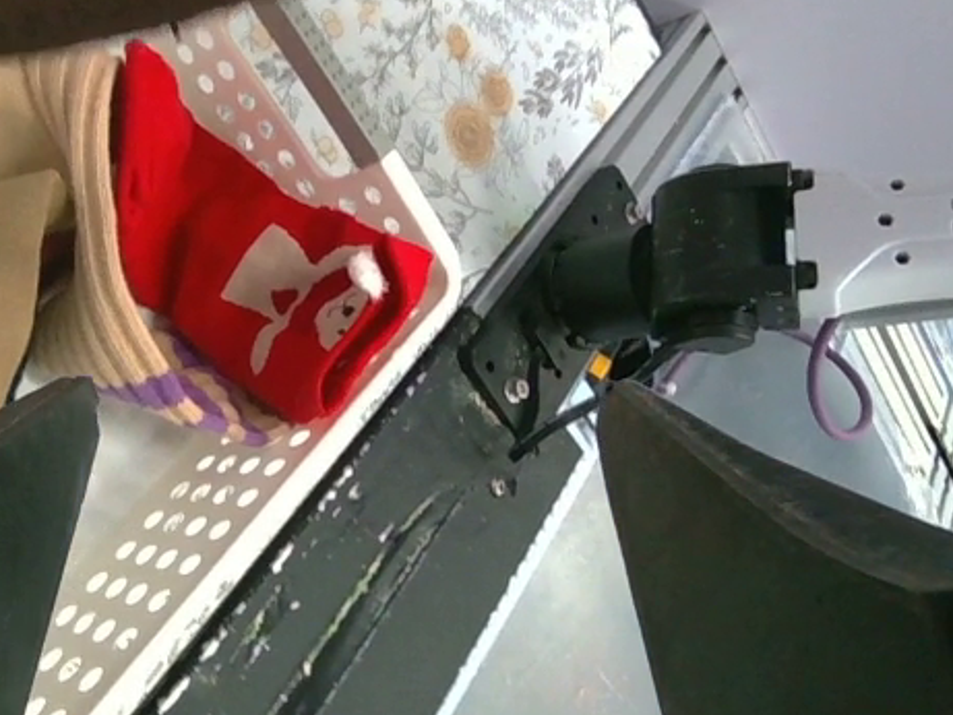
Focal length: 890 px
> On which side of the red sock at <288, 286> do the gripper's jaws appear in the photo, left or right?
Right
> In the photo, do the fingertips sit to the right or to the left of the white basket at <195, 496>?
Right
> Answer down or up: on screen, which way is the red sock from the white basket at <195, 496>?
Up
